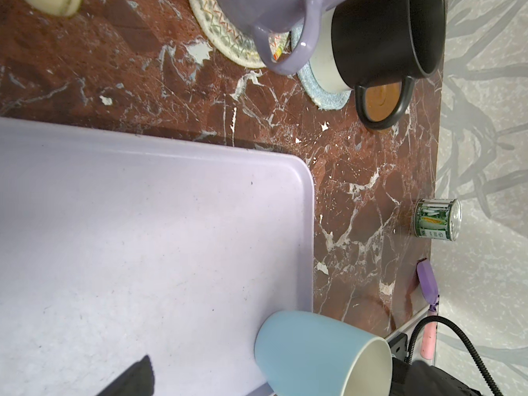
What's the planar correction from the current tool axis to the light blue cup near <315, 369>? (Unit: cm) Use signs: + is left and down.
[-2.7, 8.8]

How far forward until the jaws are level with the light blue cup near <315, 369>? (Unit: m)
0.066

